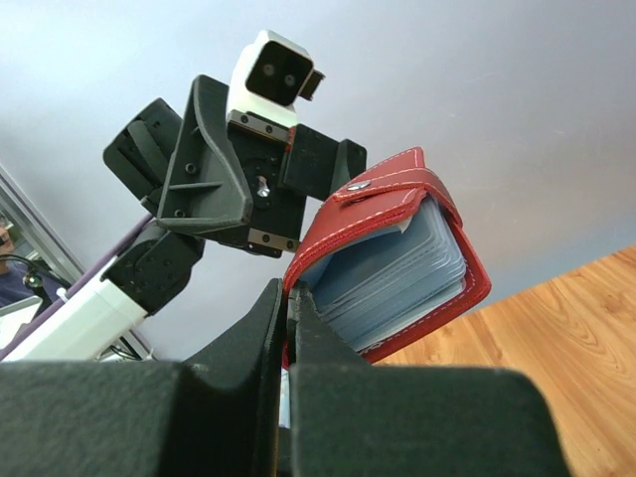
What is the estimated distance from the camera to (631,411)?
0.482 m

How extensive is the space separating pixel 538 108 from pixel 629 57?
5.41 inches

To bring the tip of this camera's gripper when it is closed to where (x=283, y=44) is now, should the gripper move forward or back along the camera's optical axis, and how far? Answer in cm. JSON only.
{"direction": "forward", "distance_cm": 15.0}

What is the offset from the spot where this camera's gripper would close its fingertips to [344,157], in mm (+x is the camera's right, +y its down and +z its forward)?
(29, -79, 171)

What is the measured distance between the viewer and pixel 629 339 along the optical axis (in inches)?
21.93

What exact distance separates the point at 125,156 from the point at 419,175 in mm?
276

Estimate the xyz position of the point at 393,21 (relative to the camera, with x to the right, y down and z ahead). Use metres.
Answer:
(0.103, -0.300, 0.588)

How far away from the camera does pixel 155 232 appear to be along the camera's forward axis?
1.188ft

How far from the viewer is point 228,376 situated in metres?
0.069

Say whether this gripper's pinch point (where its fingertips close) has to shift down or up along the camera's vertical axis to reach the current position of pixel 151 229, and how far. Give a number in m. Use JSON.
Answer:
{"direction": "up", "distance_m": 0.027}

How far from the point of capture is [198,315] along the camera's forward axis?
0.772 m

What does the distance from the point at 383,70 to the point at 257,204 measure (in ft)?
1.319

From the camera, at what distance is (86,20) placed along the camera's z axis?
1.864ft

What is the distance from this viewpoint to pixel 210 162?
0.829 feet

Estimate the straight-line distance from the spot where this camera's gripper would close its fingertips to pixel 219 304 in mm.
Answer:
644

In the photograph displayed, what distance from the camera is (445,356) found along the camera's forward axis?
0.683 metres

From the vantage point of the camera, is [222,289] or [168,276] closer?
[168,276]

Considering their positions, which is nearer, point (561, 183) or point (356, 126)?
point (356, 126)

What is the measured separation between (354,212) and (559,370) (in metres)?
0.562

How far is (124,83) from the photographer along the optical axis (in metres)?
0.603

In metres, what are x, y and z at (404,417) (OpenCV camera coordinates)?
(0.006, 0.013, 0.032)

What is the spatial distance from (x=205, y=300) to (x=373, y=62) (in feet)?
1.582

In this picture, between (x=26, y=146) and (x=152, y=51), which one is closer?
(x=152, y=51)

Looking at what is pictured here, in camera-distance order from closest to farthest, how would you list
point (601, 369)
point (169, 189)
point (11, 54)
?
point (169, 189), point (601, 369), point (11, 54)

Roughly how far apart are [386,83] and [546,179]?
301 millimetres

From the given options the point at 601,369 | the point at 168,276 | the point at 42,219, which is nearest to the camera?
the point at 168,276

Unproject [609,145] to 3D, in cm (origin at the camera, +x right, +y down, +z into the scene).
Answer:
(45.1, -14.4, 66.6)
